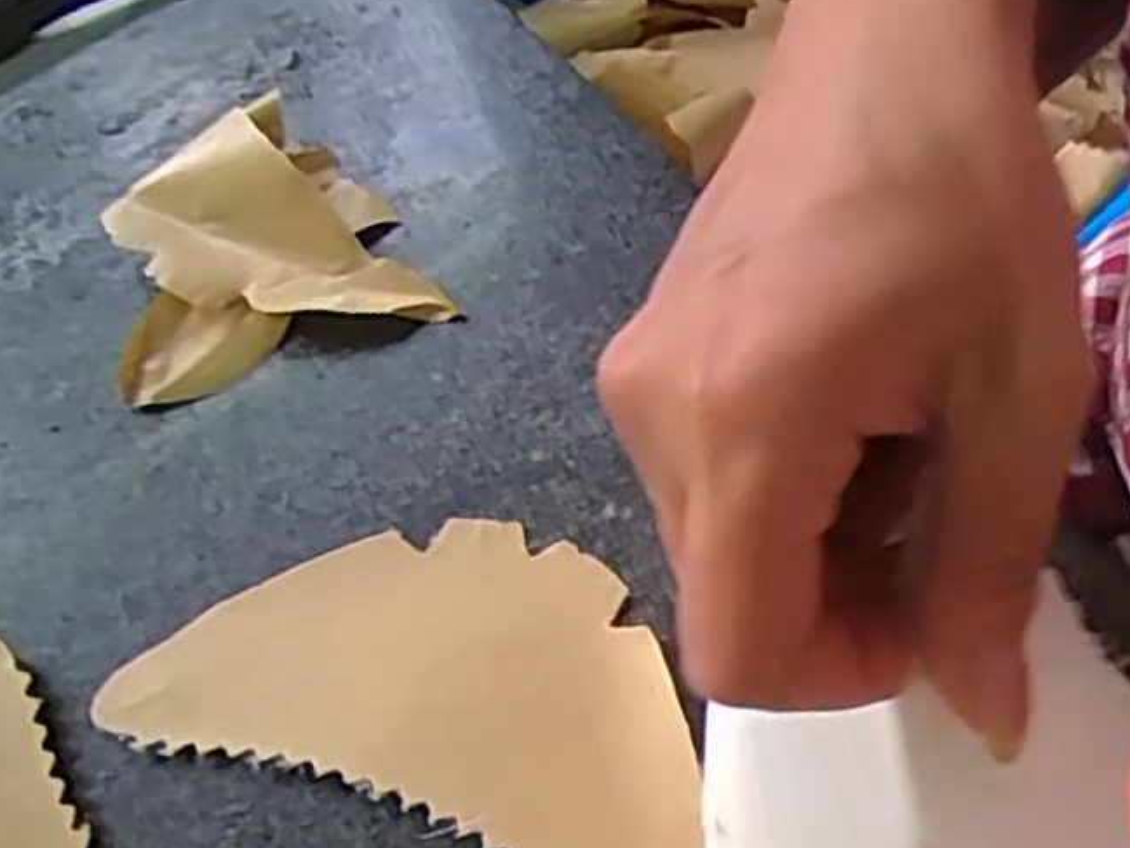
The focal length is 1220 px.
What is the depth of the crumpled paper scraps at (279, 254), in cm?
34.1
